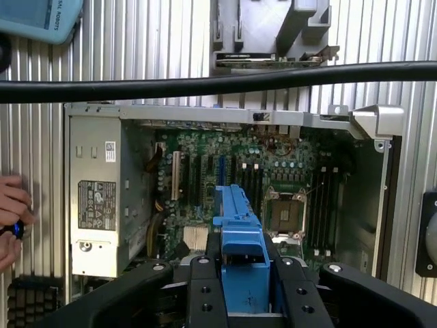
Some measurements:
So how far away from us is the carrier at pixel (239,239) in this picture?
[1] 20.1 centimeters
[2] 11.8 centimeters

[2] 11.8 centimeters

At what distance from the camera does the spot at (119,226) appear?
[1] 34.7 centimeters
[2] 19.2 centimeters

[1] 34.7 centimeters

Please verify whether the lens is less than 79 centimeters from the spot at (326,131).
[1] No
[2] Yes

[2] Yes

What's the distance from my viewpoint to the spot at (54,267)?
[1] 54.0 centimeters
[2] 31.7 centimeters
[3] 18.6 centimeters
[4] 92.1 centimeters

[1] 54.0 centimeters

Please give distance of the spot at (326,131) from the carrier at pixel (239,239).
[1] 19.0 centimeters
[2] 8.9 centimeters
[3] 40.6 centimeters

[3] 40.6 centimeters

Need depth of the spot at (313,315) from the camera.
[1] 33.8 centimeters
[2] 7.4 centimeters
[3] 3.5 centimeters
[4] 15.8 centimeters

[2] 7.4 centimeters

